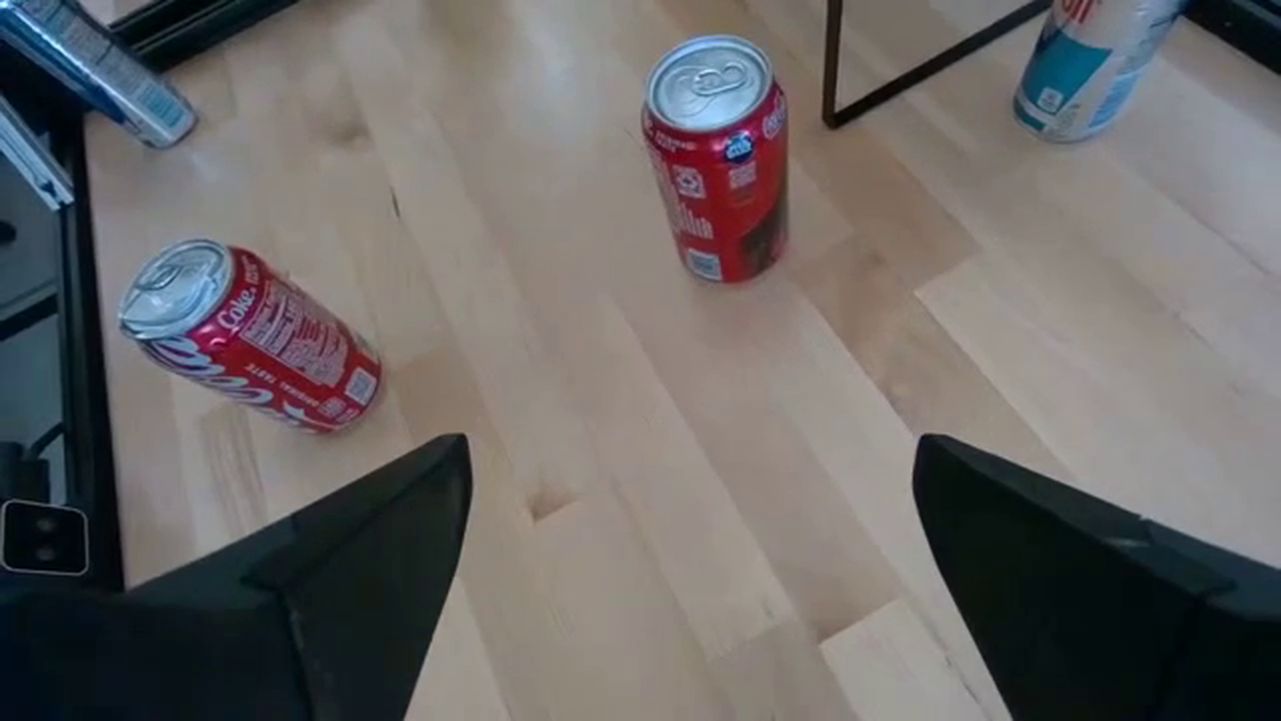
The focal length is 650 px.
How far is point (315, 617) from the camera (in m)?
0.06
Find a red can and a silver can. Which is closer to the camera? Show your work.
Red can: pixel (221, 319), depth ~ 28.1 cm
Silver can: pixel (109, 69), depth ~ 48.4 cm
Comparison: 28.1 < 48.4
Closer: red can
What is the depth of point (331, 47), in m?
0.55
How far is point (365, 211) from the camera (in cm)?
45.6
